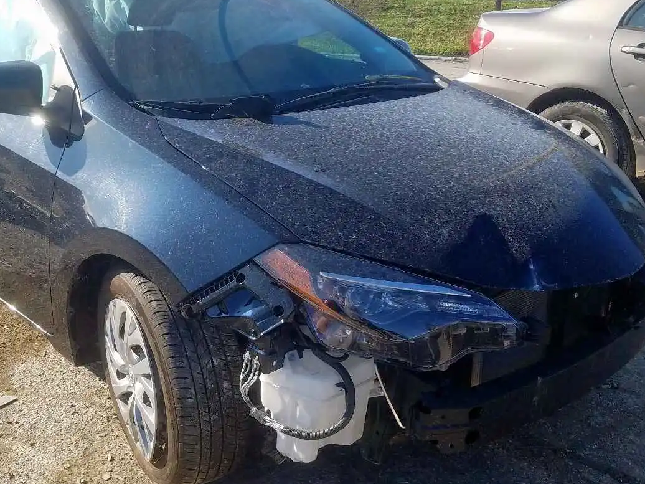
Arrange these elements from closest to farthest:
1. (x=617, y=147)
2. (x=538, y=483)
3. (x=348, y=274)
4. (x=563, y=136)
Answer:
1. (x=348, y=274)
2. (x=538, y=483)
3. (x=563, y=136)
4. (x=617, y=147)

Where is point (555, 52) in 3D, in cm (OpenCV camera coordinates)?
(146, -120, 527)

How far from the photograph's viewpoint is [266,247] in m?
2.10

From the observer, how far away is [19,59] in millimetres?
2904

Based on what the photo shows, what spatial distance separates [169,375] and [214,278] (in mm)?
328

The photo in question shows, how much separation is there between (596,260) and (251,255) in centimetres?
101

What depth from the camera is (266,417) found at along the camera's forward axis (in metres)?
2.12

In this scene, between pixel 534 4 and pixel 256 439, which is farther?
pixel 534 4

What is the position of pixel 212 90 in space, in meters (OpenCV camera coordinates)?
(-0.38, -0.53, 2.79)

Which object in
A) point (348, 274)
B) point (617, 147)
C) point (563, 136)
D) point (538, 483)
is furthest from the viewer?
point (617, 147)

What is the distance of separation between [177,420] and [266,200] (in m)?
0.67

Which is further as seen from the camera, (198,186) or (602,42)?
(602,42)

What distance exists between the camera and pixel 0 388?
3064 millimetres

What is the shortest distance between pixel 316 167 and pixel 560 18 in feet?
11.8

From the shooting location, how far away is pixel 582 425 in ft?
9.68

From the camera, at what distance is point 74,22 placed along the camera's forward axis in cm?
277

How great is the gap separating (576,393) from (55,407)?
1821 millimetres

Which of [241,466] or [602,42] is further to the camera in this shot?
[602,42]

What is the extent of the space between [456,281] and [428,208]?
0.77 feet

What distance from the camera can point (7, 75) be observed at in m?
2.57

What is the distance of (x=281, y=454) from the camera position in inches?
90.8

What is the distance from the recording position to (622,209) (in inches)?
107

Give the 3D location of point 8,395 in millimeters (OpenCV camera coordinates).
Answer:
(-1200, 589, 3017)
